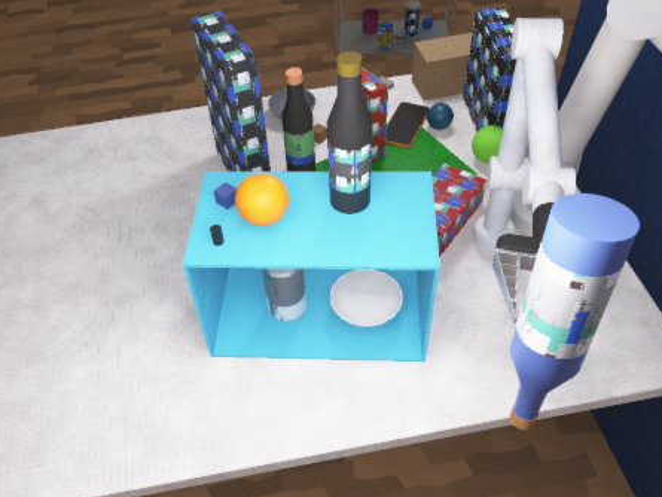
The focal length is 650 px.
Say which is nearer to the lens: the box near (490,69) or the bottle near (350,140). Answer: The bottle.
In this image, which is closer: the surface at (403,287) or the phone near (405,124)? Answer: The surface at (403,287).
Is it the case that the surface at (405,311) lies farther from the camera than the surface at (365,72)? (Y/N) Answer: N.
Is the camera closer to the surface at (640,146) than to the surface at (524,401)? (Y/N) Answer: N.
From where this photo was taken, how far away is the surface at (497,234)? Answer: 3.9 ft.
depth of the surface at (406,134) Answer: 4.7 ft.
The box near (490,69) from the surface at (405,311), distance? Answer: 1.7 ft.
